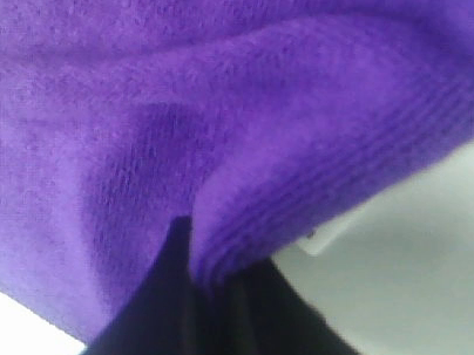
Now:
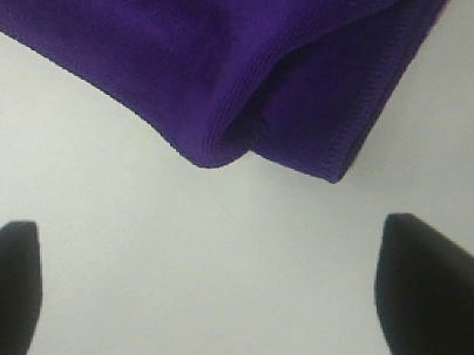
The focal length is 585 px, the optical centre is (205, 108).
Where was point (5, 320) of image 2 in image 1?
on the gripper
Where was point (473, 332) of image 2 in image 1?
on the gripper
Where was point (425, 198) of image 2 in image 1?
out of view
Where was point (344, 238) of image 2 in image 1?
out of view
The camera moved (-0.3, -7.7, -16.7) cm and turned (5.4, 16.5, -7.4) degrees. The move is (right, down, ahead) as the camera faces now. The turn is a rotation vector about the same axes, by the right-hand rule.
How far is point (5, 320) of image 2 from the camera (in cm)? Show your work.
In image 1: it moves with the camera, so can't triangulate
Estimated depth ≈ 10.2 cm
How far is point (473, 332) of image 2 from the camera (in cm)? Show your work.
In image 1: it moves with the camera, so can't triangulate
Estimated depth ≈ 8.4 cm
